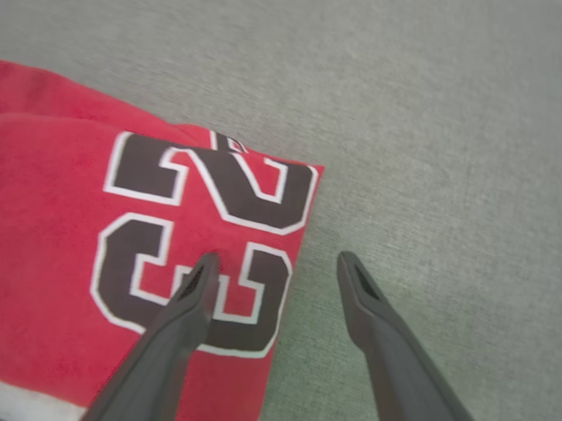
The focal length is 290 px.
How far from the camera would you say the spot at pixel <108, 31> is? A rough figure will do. 0.18 m.
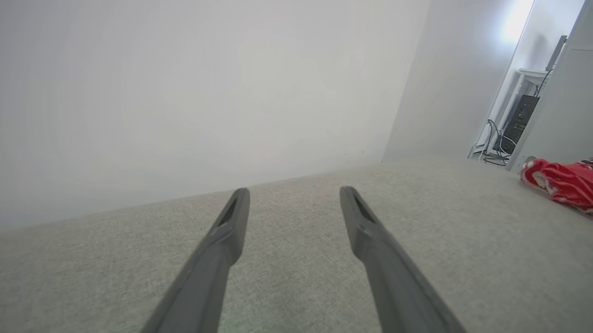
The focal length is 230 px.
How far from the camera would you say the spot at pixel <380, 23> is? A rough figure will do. 0.48 m.
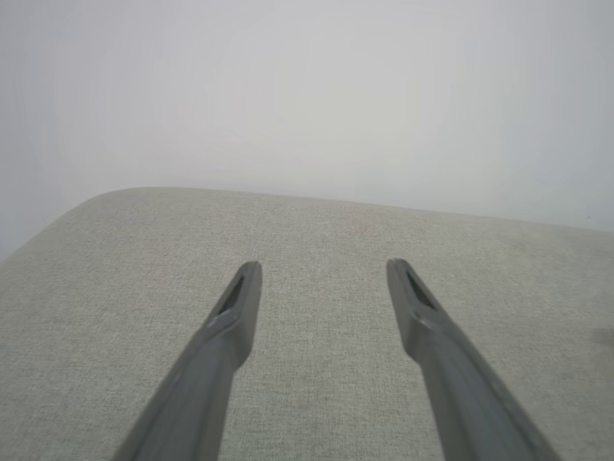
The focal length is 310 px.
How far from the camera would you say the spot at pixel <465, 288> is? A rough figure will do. 0.29 m.
